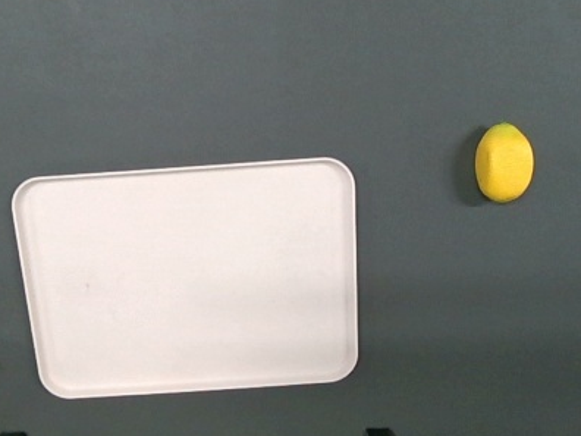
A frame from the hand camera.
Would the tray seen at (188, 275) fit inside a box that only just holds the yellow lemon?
no
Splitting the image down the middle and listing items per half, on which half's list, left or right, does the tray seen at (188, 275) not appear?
right
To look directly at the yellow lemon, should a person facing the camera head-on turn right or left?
left
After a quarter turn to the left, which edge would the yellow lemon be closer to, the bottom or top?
top
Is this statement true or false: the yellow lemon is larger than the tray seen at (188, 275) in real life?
false
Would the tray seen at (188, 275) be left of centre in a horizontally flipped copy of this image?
no
